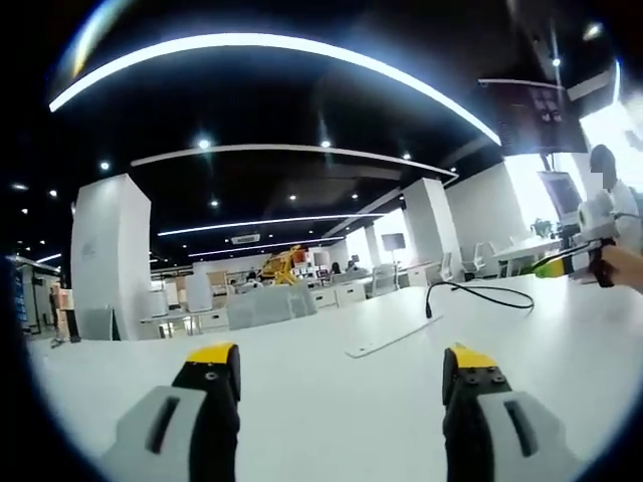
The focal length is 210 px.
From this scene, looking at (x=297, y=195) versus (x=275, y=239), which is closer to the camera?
(x=297, y=195)

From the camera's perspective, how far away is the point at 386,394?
24.1cm

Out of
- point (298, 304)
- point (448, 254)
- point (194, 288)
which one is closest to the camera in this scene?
point (298, 304)

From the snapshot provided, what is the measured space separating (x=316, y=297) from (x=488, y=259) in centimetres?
396.7

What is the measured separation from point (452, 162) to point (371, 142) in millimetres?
2209

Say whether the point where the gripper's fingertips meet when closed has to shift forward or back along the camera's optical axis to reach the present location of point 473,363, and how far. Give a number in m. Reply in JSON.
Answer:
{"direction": "back", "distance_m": 0.045}

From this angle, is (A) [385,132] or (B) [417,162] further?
(B) [417,162]

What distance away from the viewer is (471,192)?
4.554 meters

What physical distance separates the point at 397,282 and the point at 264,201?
3.270 m

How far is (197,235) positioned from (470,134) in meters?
6.586

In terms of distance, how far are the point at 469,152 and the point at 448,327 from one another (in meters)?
4.645

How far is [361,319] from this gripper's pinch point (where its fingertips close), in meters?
0.645

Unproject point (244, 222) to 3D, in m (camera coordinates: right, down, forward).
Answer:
(-2.357, -0.621, 5.006)

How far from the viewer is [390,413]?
0.194m

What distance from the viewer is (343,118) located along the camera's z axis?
2.498m

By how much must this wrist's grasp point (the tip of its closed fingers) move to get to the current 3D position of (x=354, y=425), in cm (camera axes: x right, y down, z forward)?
(2.2, 16.0, 6.0)

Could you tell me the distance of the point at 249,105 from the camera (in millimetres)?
1889

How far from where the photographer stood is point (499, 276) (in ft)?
6.451

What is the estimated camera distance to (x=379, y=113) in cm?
246.9

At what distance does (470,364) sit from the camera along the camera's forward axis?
0.079m

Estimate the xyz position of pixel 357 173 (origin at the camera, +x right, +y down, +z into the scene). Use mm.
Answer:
(399, -1489, 4101)

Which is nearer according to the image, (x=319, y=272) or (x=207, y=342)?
(x=207, y=342)

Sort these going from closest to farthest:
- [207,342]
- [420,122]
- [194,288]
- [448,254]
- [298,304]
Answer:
[207,342], [298,304], [194,288], [420,122], [448,254]

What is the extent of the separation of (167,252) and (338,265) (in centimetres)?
498.7

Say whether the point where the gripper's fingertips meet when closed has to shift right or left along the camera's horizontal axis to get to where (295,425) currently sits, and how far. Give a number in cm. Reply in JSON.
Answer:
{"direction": "left", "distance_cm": 5.0}

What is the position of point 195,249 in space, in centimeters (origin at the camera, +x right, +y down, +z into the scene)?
(-396.7, 7.4, 496.7)

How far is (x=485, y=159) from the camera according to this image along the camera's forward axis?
12.551 feet
